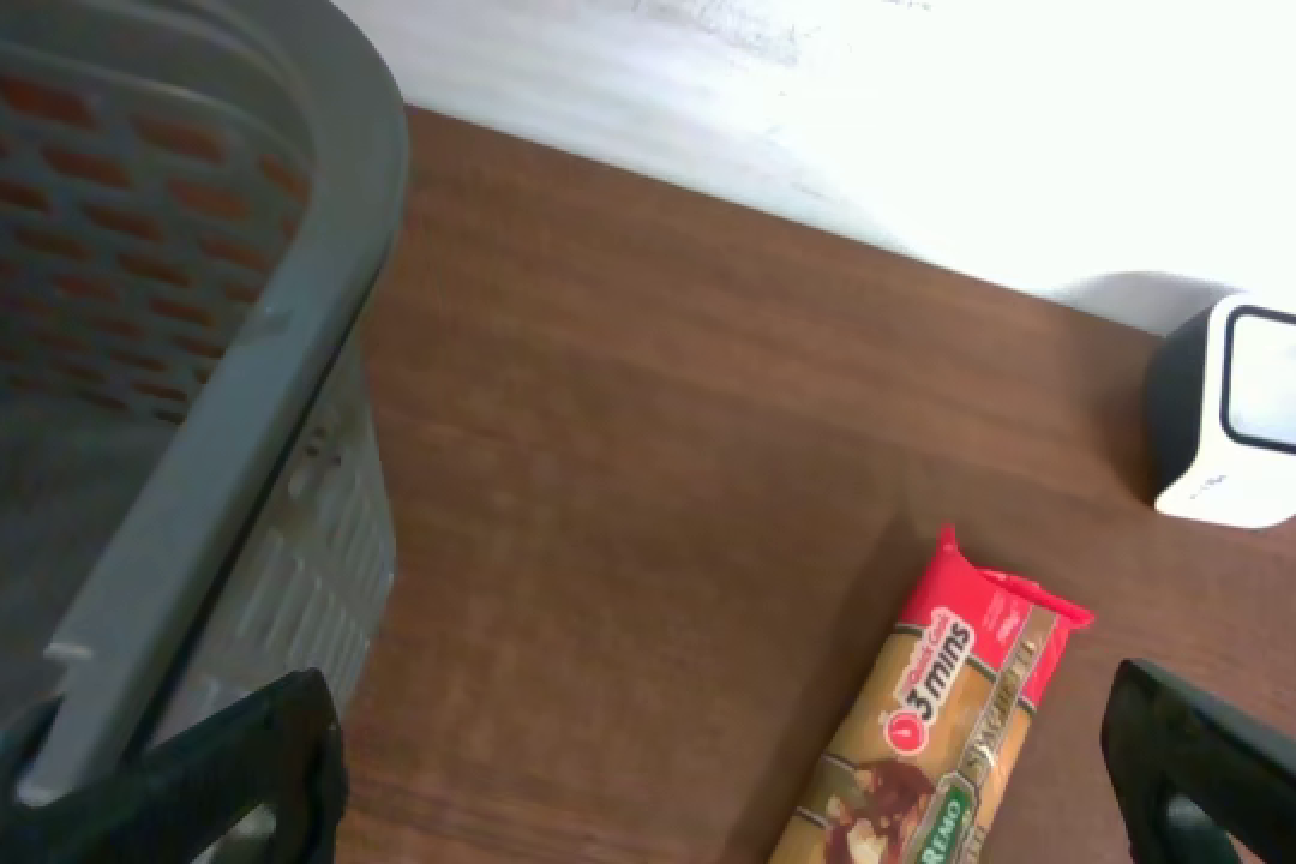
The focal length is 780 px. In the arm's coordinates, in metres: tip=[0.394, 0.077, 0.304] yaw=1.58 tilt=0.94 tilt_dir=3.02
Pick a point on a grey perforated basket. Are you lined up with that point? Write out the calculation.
Grey perforated basket: at (183, 123)
Where the gripper would land if lowered straight down: (610, 803)
Gap right in the picture ≈ -0.142 m
Gap up in the picture ≈ 0.163 m
Picture right, in the arm's axes = (cos(yaw), sin(yaw)) = (cos(1.58), sin(1.58)) = (-0.009, 1.000)
Picture up, in the arm's axes = (-sin(yaw), cos(yaw)) = (-1.000, -0.009)
Move = gap right * picture right + gap up * picture up = -0.142 * (-0.009, 1.000) + 0.163 * (-1.000, -0.009) = (-0.162, -0.143) m
New position = tip + move = (0.394, 0.077) + (-0.162, -0.143) = (0.232, -0.066) m
Length of the move = sqrt((-0.162)^2 + (-0.143)^2) = 0.216 m
Lined up (within 0.02 m)? 0.216 >= 0.02, so no
